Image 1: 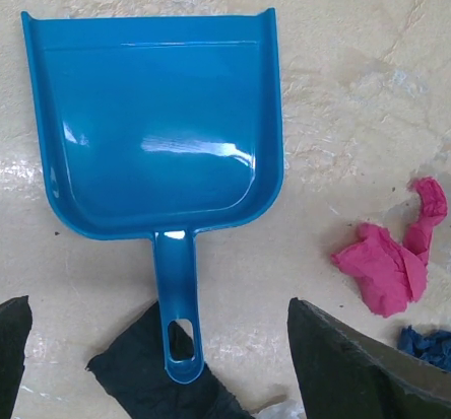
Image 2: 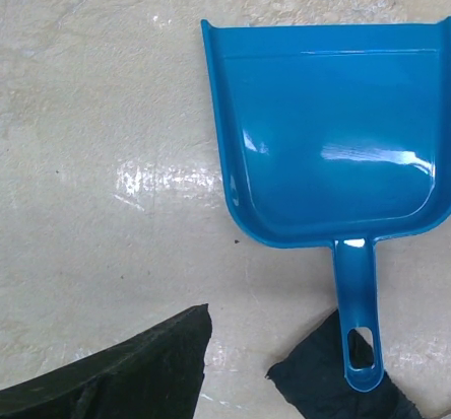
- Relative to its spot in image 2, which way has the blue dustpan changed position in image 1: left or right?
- Left
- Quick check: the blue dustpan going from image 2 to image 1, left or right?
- Left
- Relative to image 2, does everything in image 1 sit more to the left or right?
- Left
